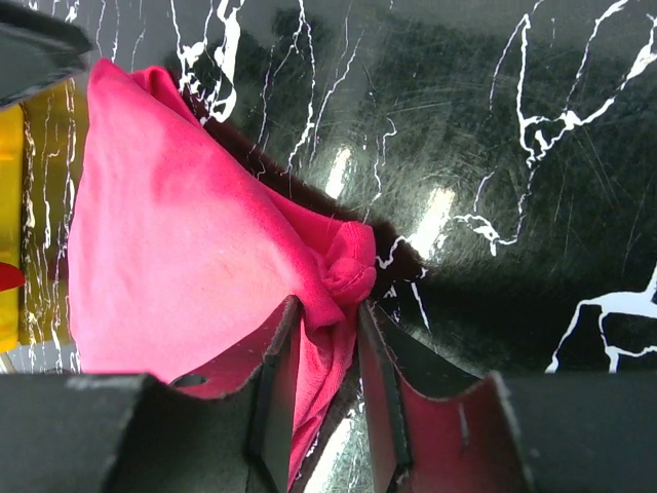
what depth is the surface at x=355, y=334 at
153 mm

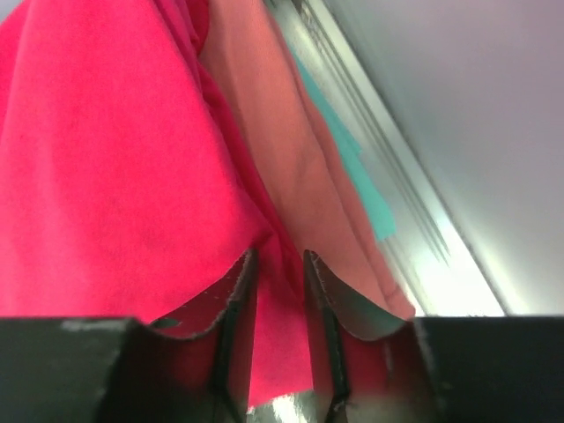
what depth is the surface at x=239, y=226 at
144 mm

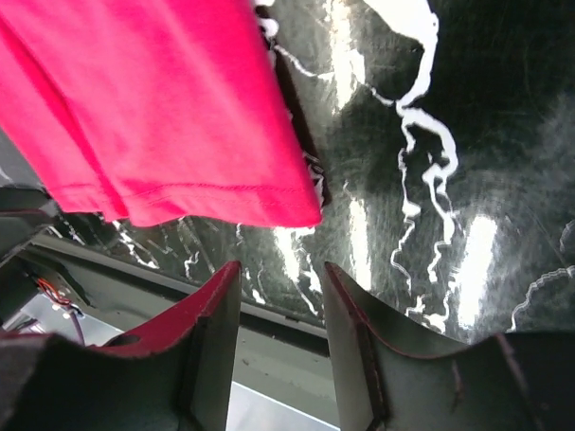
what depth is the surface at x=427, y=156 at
126 mm

